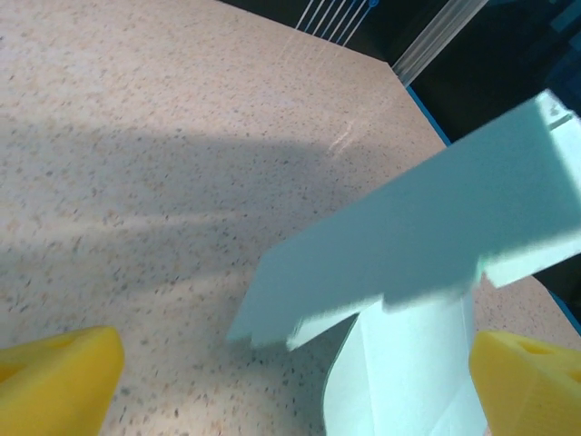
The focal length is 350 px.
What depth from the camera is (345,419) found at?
158 mm

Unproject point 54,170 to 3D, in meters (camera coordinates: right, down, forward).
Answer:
(-0.154, -0.031, 0.227)

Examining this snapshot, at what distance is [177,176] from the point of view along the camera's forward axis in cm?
27.7

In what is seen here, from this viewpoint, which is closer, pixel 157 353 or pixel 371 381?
pixel 371 381

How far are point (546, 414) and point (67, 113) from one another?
1.003 feet

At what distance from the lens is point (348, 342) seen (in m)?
0.16

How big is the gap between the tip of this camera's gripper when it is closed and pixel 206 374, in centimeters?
13.8

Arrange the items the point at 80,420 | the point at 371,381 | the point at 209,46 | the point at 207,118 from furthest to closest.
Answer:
the point at 209,46 > the point at 207,118 > the point at 371,381 > the point at 80,420

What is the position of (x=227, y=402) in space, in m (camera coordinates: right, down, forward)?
(-0.037, 0.108, 0.205)

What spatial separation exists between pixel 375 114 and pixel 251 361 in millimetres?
433

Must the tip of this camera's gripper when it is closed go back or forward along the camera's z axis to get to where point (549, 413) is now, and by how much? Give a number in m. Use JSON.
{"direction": "back", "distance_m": 0.027}

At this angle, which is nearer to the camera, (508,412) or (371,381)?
(508,412)

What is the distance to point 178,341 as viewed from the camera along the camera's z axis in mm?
210

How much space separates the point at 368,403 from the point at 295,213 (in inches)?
7.22

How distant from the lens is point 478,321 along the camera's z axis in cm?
38.4

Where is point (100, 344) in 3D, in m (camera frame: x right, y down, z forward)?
(-0.046, 0.031, 0.085)

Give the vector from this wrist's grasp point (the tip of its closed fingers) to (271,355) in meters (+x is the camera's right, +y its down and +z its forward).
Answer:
(-0.014, 0.058, 0.143)

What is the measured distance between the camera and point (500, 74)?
0.61 m

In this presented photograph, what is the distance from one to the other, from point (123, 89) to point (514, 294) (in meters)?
0.51

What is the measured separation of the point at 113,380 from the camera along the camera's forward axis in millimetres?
91

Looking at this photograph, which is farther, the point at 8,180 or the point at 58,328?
the point at 8,180

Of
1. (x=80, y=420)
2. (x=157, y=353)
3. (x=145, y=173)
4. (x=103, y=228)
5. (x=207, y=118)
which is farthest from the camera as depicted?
(x=207, y=118)

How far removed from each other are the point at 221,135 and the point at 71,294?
190mm

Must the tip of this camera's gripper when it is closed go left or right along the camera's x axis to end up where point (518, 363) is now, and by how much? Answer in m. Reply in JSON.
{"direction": "right", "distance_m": 0.047}

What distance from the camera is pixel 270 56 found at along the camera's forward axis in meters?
0.47

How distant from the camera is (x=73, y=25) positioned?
1.013ft

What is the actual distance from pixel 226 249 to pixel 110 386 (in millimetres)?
175
